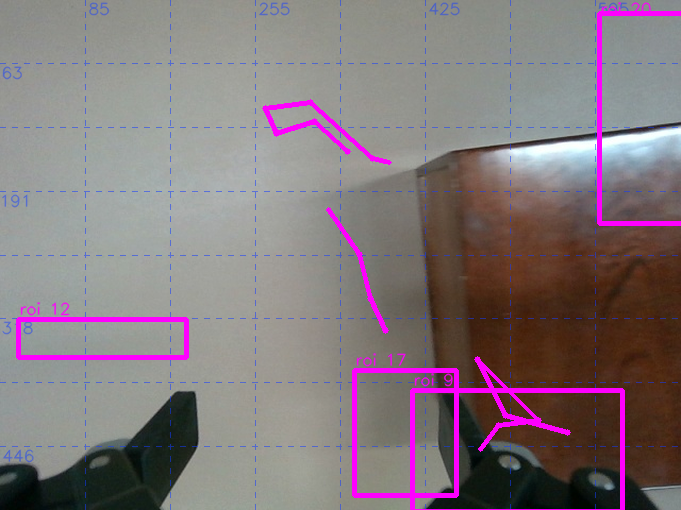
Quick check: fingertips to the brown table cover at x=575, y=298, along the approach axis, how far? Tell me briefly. 21.1 cm ahead.
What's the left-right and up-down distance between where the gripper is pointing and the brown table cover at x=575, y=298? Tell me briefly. Approximately 22.1 cm to the right and 0.9 cm up.
